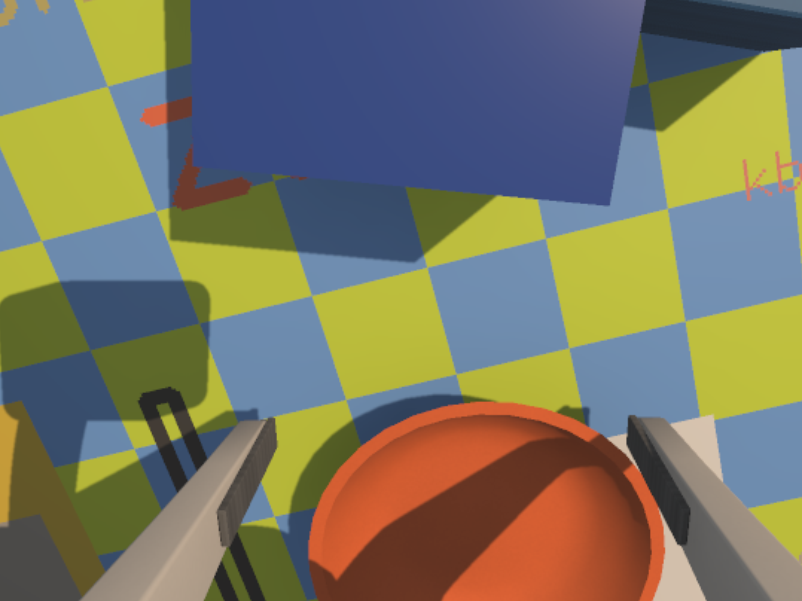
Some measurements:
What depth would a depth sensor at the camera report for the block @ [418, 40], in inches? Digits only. 2.8
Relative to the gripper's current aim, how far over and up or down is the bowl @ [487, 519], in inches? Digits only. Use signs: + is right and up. [0.4, -1.3]
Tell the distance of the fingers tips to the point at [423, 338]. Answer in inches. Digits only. 0.9
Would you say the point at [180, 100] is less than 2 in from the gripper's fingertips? no
